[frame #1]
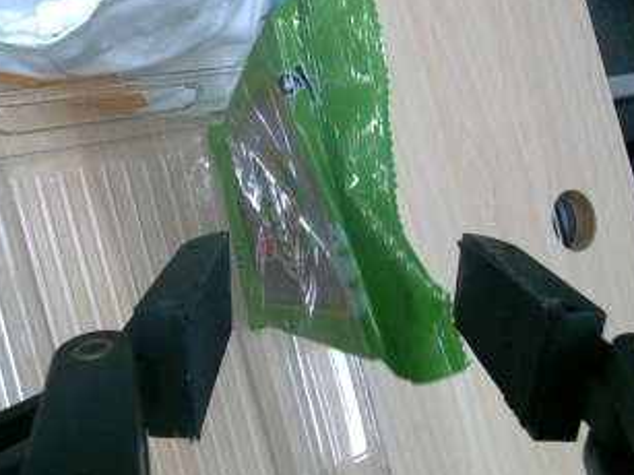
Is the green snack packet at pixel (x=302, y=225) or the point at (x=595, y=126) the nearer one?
The green snack packet at pixel (x=302, y=225).

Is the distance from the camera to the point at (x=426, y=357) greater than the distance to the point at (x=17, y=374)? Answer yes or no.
No.

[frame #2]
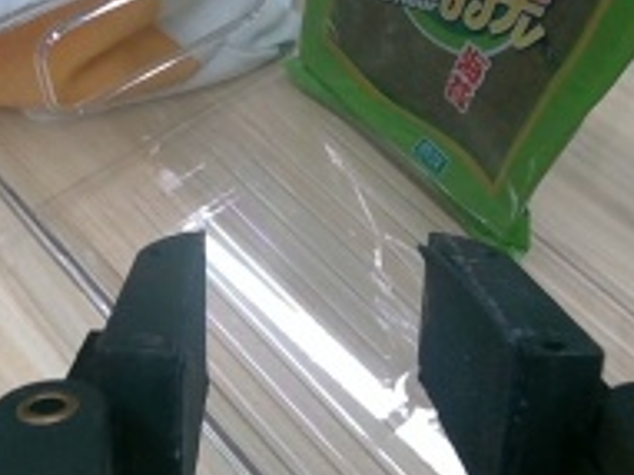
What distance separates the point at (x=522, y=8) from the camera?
Roughly 0.192 metres.

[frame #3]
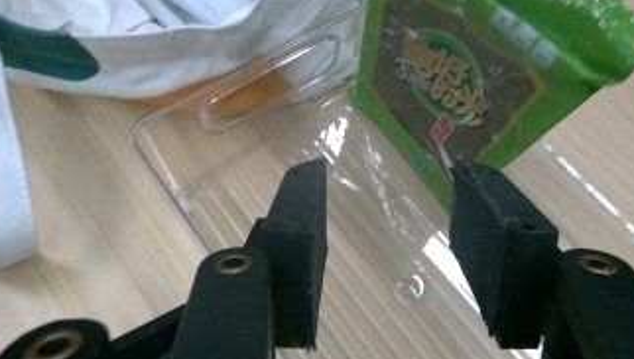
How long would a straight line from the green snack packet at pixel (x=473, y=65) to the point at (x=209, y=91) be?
Roughly 0.144 metres.

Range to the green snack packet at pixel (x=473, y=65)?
Roughly 0.180 metres.

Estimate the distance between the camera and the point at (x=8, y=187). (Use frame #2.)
Roughly 0.243 metres.

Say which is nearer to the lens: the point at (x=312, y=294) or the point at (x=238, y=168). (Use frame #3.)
The point at (x=312, y=294).

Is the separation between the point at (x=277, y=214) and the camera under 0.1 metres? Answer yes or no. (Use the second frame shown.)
No.

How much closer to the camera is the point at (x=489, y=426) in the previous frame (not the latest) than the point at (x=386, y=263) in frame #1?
0.040 metres.

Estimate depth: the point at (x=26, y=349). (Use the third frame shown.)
Roughly 0.058 metres.

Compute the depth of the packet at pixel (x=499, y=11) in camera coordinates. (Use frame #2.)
Roughly 0.198 metres.

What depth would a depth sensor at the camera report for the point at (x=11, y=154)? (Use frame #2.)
Roughly 0.251 metres.

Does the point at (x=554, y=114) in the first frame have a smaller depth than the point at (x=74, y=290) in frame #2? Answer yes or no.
No.

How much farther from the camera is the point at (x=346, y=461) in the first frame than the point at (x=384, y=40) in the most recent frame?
0.053 metres.

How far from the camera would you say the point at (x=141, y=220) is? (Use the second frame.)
Roughly 0.242 metres.

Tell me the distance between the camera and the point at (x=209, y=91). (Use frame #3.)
Roughly 0.246 metres.

